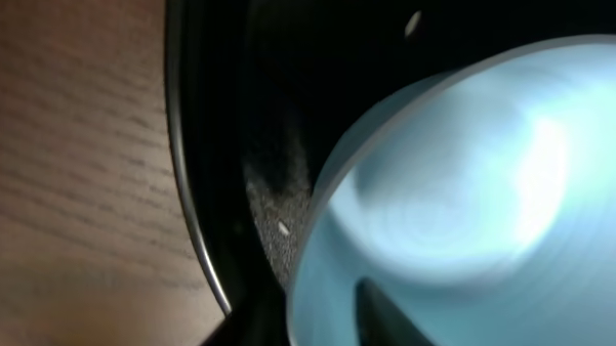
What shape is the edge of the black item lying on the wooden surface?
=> Its edge is curved, as if it were round.
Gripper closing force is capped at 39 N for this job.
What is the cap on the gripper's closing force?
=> The closing force is capped at 39 N.
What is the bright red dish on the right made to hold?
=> No red dish; it's light blue.
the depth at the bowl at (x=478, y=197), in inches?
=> 4.8 inches
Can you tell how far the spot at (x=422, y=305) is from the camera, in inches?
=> 5.2 inches
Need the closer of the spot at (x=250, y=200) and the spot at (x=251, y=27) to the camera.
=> The spot at (x=251, y=27)
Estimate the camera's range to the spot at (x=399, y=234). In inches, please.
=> 4.9 inches
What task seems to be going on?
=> Handling dishware on a table
